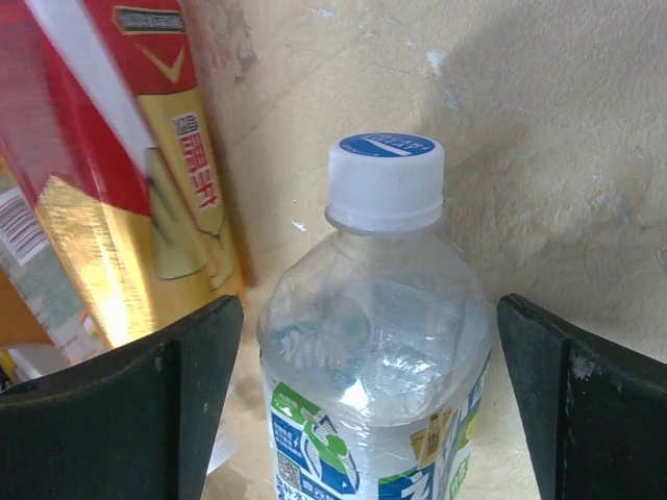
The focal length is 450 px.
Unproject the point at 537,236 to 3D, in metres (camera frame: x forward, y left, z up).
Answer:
(0.132, -0.062, 0.004)

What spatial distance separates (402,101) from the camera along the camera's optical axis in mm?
143

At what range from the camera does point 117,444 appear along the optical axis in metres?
0.08

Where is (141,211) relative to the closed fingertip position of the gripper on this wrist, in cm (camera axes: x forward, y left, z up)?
(2.2, 8.2, 3.2)

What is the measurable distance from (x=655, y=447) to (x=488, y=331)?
0.07m

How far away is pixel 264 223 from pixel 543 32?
0.14 metres

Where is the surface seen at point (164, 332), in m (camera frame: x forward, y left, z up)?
(0.108, 0.039, -0.019)

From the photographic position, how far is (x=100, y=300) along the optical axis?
189mm

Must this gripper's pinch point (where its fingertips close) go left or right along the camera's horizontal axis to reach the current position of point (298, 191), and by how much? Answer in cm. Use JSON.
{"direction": "left", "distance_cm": 2.6}

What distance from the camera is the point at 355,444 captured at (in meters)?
0.12

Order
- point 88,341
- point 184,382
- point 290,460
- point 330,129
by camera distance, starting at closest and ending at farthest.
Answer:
1. point 184,382
2. point 290,460
3. point 330,129
4. point 88,341

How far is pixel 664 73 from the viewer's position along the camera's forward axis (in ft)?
0.32

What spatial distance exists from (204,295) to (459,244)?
0.11 metres

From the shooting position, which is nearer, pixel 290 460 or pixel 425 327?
pixel 425 327

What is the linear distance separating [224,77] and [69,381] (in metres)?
0.14

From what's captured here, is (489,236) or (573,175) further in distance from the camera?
(489,236)

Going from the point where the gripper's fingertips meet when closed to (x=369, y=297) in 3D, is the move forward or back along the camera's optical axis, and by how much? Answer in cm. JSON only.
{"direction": "back", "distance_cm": 3.1}

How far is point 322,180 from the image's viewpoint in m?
0.18

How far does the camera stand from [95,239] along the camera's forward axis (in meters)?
0.17

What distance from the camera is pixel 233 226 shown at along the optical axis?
0.727 ft

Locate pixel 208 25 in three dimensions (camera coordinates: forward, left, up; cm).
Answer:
(18.2, 4.9, 8.9)

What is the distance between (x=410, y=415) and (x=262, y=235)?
12.1 centimetres

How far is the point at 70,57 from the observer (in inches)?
5.84

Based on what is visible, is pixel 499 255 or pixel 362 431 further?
pixel 499 255

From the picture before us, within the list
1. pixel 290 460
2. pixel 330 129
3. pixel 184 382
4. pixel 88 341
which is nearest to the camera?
pixel 184 382

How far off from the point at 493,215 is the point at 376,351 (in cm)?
5.9

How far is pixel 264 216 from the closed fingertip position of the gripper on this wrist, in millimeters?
78
